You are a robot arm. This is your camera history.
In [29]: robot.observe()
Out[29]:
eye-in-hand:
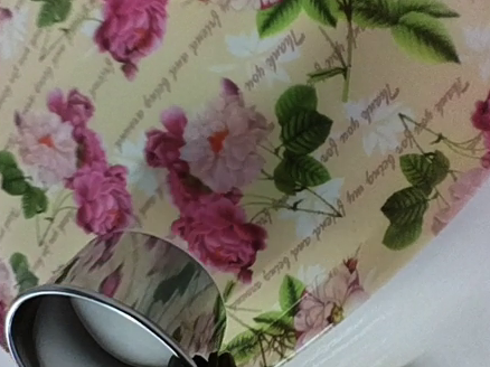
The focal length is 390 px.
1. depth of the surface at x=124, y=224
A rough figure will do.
0.15 m
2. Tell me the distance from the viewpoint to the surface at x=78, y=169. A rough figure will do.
0.14 m
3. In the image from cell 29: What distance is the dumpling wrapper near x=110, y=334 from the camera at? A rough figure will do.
0.11 m
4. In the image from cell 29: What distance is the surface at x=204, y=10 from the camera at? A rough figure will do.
0.12 m
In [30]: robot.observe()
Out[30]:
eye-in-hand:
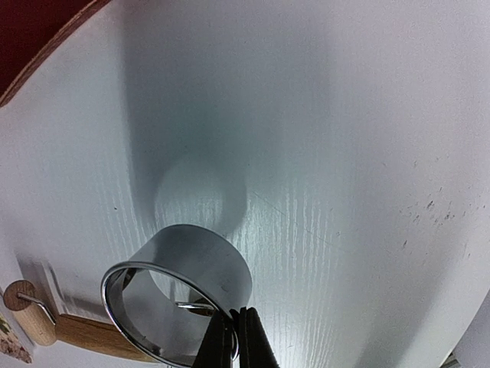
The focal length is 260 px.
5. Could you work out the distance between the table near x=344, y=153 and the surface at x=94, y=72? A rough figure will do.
0.14 m
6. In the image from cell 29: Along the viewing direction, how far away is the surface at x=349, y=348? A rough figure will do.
0.15 m
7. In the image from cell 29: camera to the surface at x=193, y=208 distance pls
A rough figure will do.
0.14 m
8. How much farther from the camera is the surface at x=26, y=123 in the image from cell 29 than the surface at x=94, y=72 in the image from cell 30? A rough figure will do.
0.03 m
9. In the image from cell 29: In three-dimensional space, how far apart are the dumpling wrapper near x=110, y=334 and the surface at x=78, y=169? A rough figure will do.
0.07 m
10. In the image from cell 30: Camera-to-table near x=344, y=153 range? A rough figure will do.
0.14 m
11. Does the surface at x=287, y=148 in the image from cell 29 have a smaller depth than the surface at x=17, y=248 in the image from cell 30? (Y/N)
Y
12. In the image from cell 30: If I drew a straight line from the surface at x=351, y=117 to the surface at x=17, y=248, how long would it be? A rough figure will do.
0.25 m
